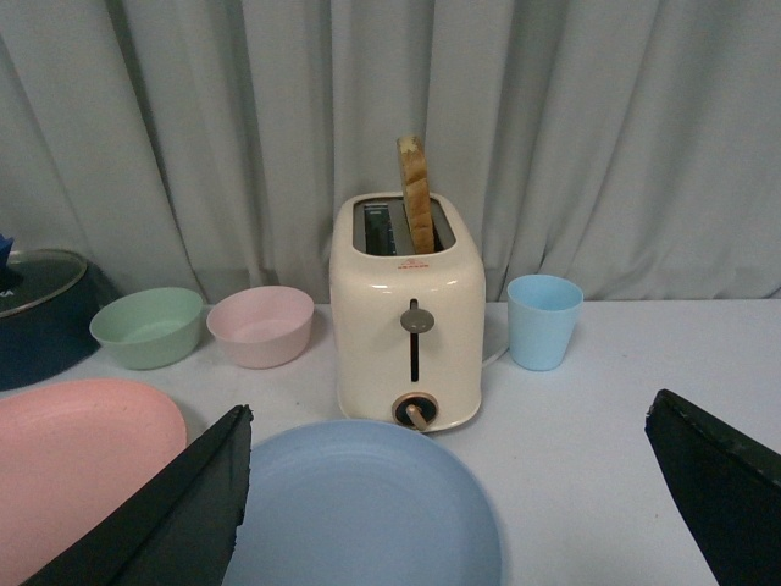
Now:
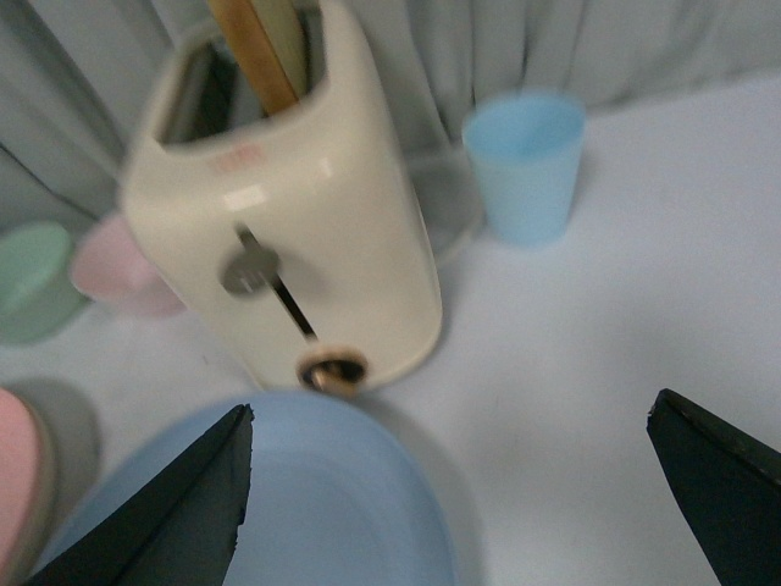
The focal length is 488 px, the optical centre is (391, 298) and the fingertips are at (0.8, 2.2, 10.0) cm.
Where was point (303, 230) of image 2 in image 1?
[442, 311]
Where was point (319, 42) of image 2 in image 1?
[440, 219]
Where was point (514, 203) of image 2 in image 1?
[533, 337]
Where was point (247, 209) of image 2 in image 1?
[417, 291]
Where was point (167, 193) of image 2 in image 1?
[370, 273]
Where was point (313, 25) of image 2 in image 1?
[433, 209]
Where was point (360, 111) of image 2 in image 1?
[475, 258]
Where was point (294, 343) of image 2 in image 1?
[404, 381]
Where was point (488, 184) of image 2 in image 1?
[519, 323]
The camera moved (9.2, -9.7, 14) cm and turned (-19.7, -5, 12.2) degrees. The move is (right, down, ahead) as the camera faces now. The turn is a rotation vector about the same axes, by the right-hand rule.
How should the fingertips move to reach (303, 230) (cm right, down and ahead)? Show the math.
Same point in image 1: (442, 311)
Lens distortion: small
With the camera's turn undone = (442, 311) rotated by (19.7, 5, -12.2) degrees = (473, 121)
Parallax in x = 473 − 303 = 170 px
Pixels from centre = 473 − 391 = 82 px
Depth = (focal length × move right − pixels from centre × move ahead) / parallax = (488 × 9.2 − 82 × 14) / 170 = (4489.6 − 1148) / 170 = 3341.6 / 170 = 19.7 cm
Right of the camera = (x − centre x) × depth / focal length = (303 − 391) × 19.7 / 488 = -3.6 cm
Down from the camera = (y − centre y) × depth / focal length = (230 − 298) × 19.7 / 488 = -2.7 cm
Offset = (right, down, depth) − fingertips = (-3.6, -2.7, 19.7) − (0.8, 2.2, 10.0) = (-4.4, -4.9, 9.7) cm
Is that point where the fingertips would close? no
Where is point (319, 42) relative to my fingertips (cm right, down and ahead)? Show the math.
Same point in image 1: (440, 219)
Lens distortion: small
With the camera's turn undone = (440, 219) rotated by (19.7, 5, -12.2) degrees = (453, 12)
Parallax in x = 453 − 319 = 134 px
Pixels from centre = 453 − 391 = 62 px
Depth = (focal length × move right − pixels from centre × move ahead) / parallax = (488 × 9.2 − 62 × 14) / 134 = (4489.6 − 868) / 134 = 3621.6 / 134 = 27.0 cm
Right of the camera ≈ -4.0 cm
Down from the camera ≈ -14.4 cm
Offset = (right, down, depth) − fingertips = (-4.0, -14.4, 27.0) − (0.8, 2.2, 10.0) = (-4.8, -16.6, 17.0) cm
Is that point where the fingertips would close? no
